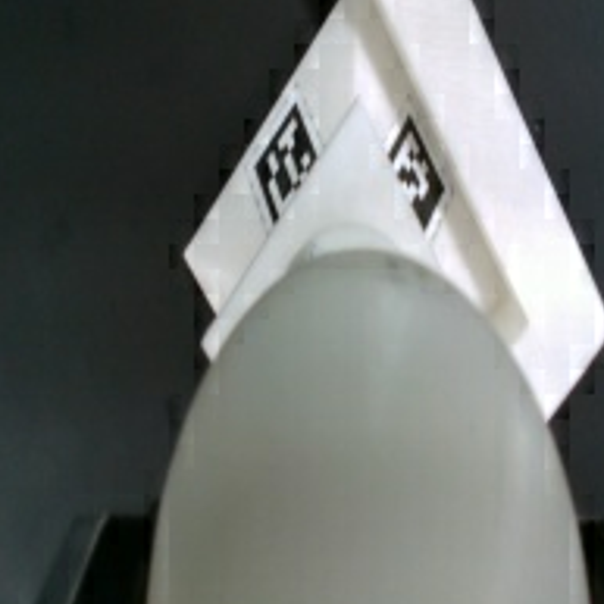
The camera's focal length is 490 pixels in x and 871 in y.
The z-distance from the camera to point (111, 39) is 7.3 inches.
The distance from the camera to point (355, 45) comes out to 6.6 inches.
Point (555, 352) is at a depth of 6.4 inches.
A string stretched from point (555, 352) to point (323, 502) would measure 5.0 inches.
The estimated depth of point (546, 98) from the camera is 7.0 inches.
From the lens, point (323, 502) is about 2.5 inches away.
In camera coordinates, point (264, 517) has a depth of 2.6 inches.
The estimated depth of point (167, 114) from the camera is 7.4 inches.
